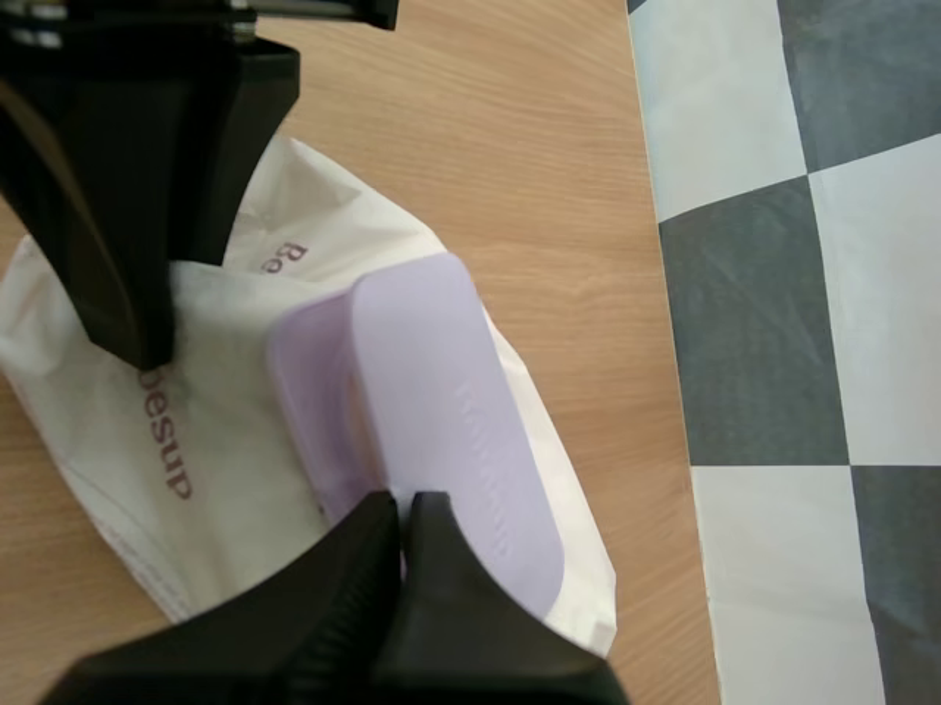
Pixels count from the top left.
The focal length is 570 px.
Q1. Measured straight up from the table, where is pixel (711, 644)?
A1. It's 0 cm up.

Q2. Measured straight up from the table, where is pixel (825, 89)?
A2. It's 10 cm up.

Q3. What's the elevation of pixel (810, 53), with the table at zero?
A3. It's 9 cm up.

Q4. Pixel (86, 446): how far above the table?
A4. Its height is 2 cm.

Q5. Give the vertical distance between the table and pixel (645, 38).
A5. Its height is 0 cm.

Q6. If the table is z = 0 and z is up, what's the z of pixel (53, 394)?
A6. Its height is 2 cm.

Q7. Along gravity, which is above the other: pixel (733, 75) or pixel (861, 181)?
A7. Pixel (861, 181) is higher.

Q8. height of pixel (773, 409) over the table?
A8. Its height is 5 cm.

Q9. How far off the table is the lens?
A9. It's 21 cm up.

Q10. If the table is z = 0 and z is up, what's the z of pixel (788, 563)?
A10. Its height is 5 cm.

